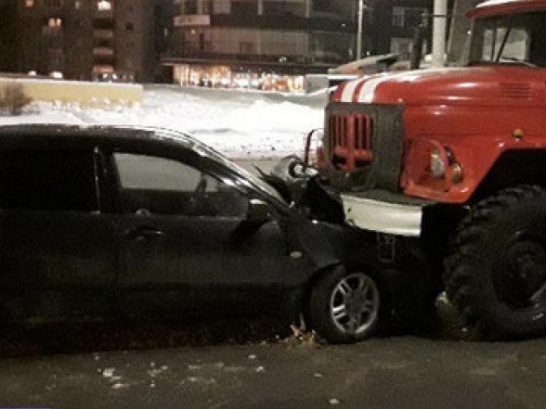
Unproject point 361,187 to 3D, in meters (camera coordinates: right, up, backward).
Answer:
(0.65, 0.12, -6.45)

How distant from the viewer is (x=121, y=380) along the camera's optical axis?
5.40 m

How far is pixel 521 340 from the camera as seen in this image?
249 inches

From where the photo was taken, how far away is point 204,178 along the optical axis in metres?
5.91

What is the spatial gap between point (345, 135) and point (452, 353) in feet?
6.11

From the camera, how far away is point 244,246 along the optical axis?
587cm

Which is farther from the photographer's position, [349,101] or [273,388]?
[349,101]

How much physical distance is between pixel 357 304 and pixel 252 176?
3.79 ft

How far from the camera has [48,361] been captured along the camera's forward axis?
5746 millimetres

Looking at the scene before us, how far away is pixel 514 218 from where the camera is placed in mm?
6151

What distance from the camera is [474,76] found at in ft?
20.6

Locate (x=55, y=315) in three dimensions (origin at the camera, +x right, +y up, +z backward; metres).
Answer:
(-1.38, -0.71, -5.65)

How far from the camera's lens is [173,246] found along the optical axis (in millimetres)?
5756

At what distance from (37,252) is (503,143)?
3.19m

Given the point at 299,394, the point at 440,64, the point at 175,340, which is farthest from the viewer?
the point at 440,64

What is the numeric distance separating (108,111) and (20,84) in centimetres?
298

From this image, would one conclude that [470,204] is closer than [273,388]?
No

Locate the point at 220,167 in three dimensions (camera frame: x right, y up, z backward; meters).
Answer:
(-0.35, 0.25, -5.95)

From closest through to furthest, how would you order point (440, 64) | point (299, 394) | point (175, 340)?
point (299, 394) → point (175, 340) → point (440, 64)

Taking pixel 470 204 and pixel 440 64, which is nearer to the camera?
pixel 470 204

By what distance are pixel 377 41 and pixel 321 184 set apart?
16.2 metres

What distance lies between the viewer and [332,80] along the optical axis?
31.5m

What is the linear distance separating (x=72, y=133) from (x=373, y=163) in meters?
2.12
